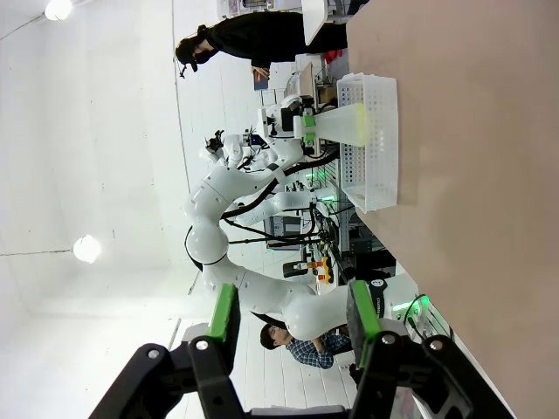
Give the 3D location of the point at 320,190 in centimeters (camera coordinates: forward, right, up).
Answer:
(203.5, 24.9, 15.3)

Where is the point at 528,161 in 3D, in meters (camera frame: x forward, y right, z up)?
(0.259, 0.262, 0.056)

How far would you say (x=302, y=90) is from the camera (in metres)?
1.84

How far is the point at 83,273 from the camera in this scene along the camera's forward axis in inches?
178.44

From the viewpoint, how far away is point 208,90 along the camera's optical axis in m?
3.71

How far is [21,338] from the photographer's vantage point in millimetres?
3097

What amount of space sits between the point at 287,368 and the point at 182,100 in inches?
135.29

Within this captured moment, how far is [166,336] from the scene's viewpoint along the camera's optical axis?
11.549 ft

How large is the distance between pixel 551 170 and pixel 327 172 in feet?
6.33

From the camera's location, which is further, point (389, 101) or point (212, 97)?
point (212, 97)

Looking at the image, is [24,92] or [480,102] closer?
[480,102]

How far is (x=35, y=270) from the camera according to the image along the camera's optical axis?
3794 mm

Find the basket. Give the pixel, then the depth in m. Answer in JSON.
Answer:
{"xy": [373, 145], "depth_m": 0.606}

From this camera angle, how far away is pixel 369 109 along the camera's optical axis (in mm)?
575

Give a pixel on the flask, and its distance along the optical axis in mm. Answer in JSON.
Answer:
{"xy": [345, 121], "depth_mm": 680}

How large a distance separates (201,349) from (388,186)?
0.60 m

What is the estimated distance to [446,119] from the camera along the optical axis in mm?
413

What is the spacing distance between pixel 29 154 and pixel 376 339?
16.740 feet

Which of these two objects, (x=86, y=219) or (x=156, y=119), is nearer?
(x=156, y=119)
